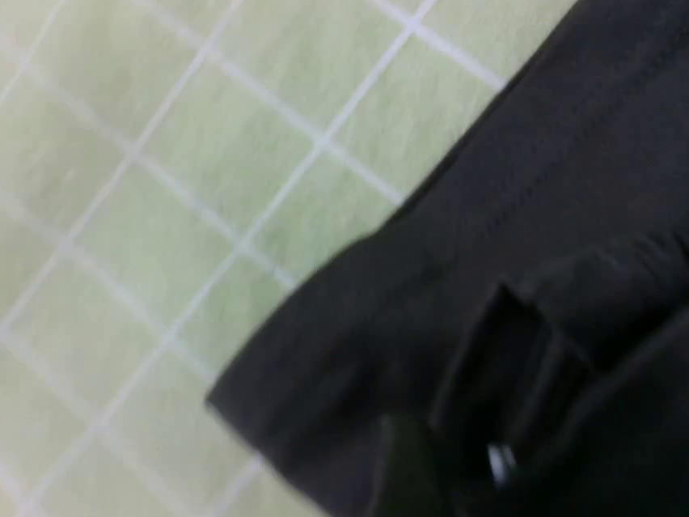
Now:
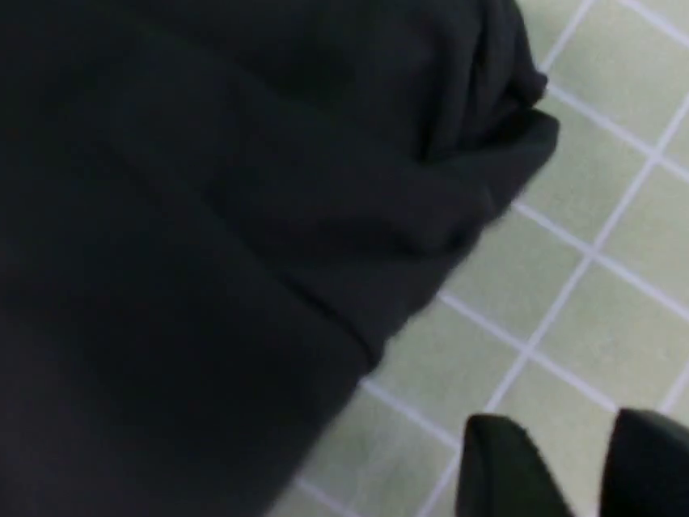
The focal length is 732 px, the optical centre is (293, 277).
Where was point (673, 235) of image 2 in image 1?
out of view
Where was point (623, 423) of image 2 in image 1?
on the gripper
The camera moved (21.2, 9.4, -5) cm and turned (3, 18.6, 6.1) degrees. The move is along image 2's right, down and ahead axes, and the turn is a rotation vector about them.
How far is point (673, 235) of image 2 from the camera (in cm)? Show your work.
Match in image 1: out of view, so can't triangulate
Depth by eye: about 25.0 cm
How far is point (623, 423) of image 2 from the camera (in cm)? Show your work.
Match in image 1: it moves with the camera, so can't triangulate
Depth by eye: about 10.5 cm
